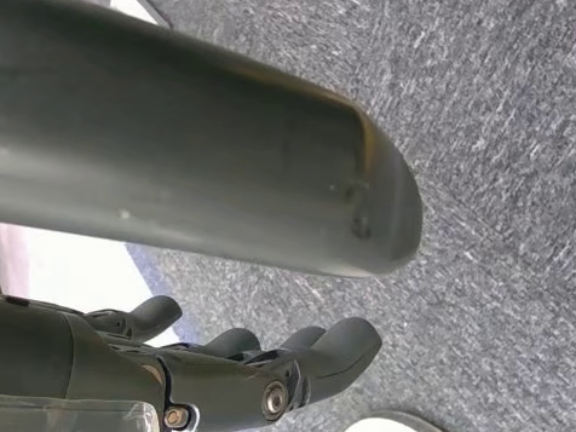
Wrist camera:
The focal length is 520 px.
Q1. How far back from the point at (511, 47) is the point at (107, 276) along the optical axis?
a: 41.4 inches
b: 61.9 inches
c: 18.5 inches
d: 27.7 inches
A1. a

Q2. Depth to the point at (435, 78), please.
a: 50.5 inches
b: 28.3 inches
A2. b

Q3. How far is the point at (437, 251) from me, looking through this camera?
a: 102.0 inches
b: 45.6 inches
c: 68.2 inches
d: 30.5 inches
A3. d

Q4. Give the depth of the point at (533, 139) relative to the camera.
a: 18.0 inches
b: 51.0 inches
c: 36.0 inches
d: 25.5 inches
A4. d

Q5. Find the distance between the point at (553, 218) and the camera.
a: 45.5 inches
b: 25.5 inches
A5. b

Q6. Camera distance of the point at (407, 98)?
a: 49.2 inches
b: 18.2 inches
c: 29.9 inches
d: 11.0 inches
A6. c

